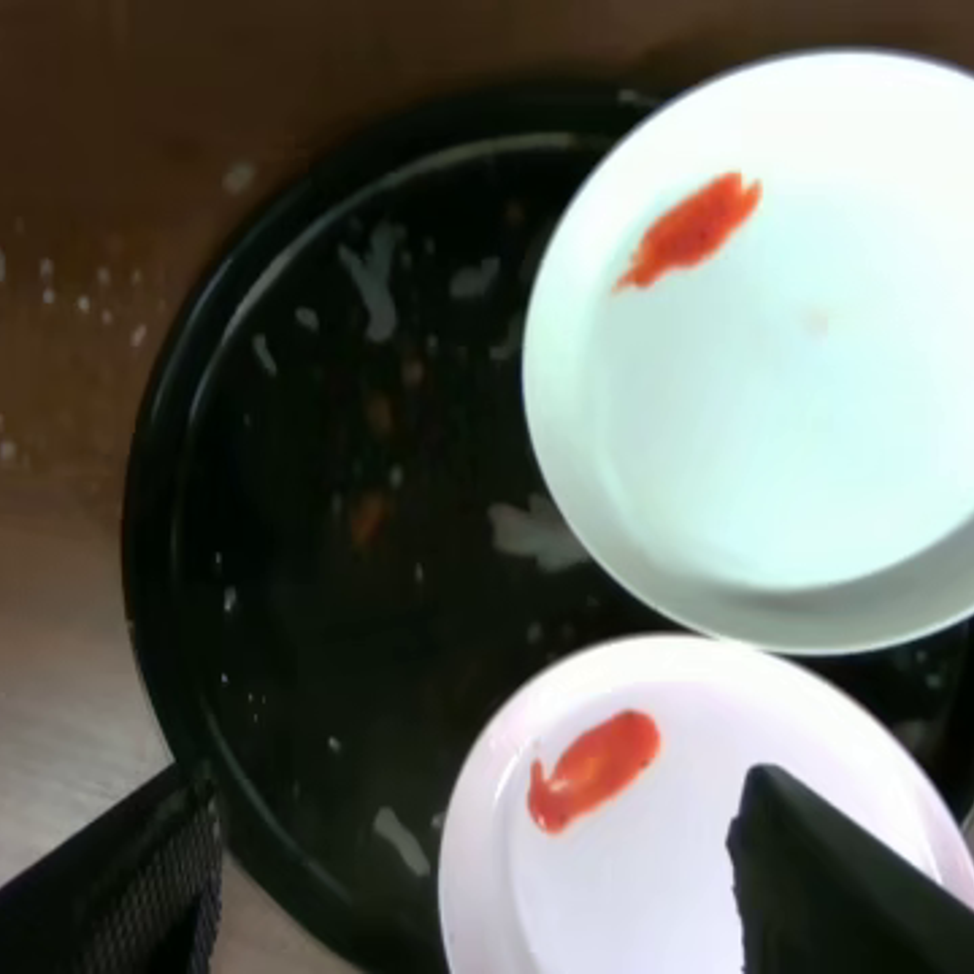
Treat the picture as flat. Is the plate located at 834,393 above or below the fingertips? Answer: above
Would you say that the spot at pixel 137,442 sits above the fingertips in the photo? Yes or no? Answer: yes
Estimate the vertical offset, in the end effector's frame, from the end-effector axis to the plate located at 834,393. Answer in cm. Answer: 2.1 cm down
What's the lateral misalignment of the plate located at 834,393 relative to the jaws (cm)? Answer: 11.8 cm right
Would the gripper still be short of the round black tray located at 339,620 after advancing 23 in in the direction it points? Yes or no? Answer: no
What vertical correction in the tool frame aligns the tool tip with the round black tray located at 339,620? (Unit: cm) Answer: 14.3 cm down
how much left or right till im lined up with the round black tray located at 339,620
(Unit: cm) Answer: 6.0 cm left
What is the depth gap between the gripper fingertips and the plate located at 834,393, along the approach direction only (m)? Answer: 0.204 m
